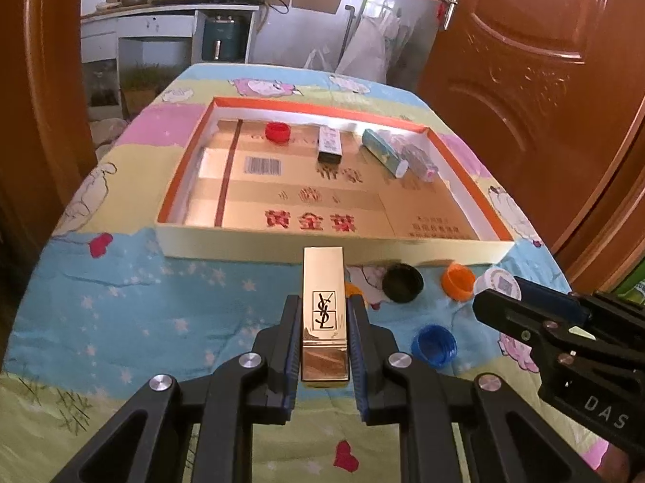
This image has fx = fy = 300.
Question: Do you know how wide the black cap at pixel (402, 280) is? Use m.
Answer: 0.030

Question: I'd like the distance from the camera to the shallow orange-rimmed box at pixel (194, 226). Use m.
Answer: 0.172

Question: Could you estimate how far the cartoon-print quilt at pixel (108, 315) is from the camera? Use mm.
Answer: 144

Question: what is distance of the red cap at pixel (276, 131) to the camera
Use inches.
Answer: 13.4

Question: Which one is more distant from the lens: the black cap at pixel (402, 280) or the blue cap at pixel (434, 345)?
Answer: black cap

